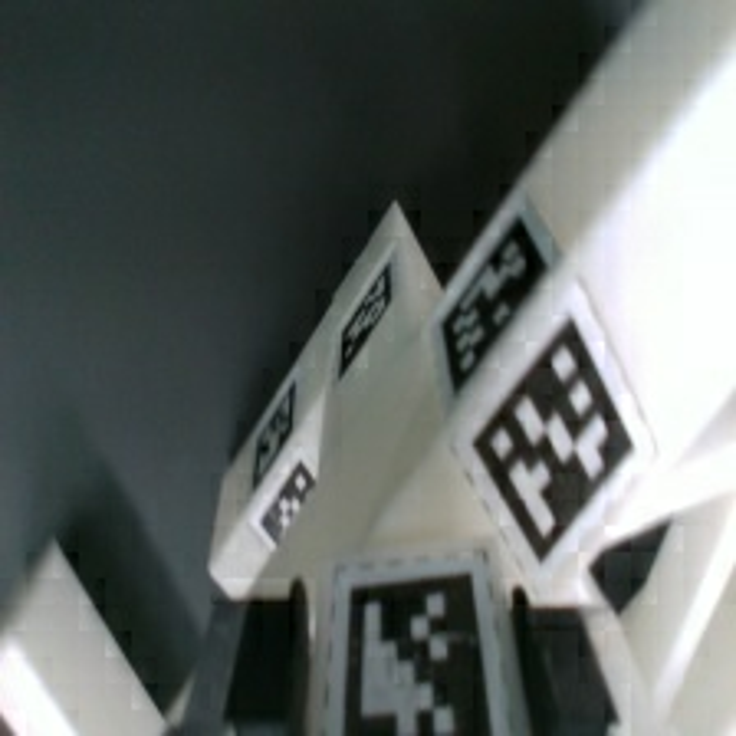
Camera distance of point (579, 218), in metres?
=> about 0.097 m
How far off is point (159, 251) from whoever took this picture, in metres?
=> about 0.184 m
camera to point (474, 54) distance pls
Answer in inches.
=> about 6.7 in
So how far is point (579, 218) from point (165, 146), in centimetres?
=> about 13.6 cm
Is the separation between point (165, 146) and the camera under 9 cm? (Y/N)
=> N
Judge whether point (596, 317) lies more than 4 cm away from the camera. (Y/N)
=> Y
